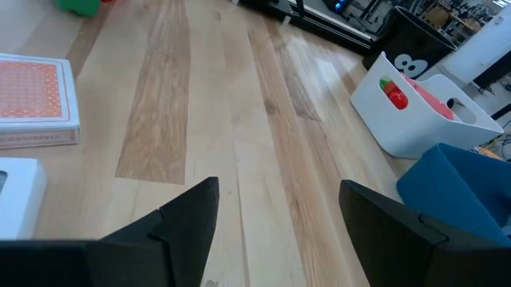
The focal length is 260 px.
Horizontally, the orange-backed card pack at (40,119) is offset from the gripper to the left.
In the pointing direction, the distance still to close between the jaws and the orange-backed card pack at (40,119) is 55 millimeters.
